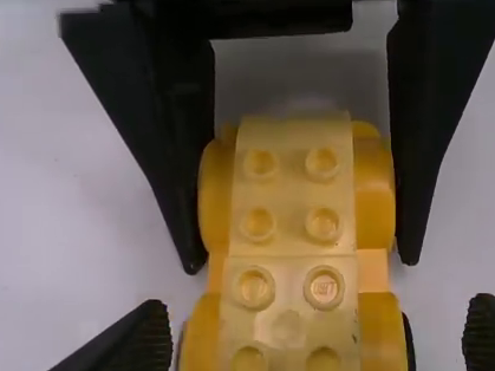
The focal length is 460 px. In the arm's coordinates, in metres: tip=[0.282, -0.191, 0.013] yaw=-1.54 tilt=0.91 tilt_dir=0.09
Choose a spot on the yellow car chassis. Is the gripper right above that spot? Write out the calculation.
Yellow car chassis: at (373, 275)
Spot straight below the gripper: (320, 325)
Offset right in the picture ≈ 0.012 m
Offset up in the picture ≈ 0.014 m
Picture right, in the arm's axes = (cos(yaw), sin(yaw)) = (cos(-1.54), sin(-1.54)) = (0.031, -1.000)
Picture up, in the arm's axes = (-sin(yaw), cos(yaw)) = (1.000, 0.031)
Move = offset right × picture right + offset up × picture up = 0.012 × (0.031, -1.000) + 0.014 × (1.000, 0.031) = (0.014, -0.012) m
Goal = tip + move = (0.282, -0.191) + (0.014, -0.012) = (0.296, -0.203) m
Distance to move = √(0.014² + (-0.012)²) = 0.018 m
Lined up (within 0.02 m)? 0.018 < 0.02, so yes
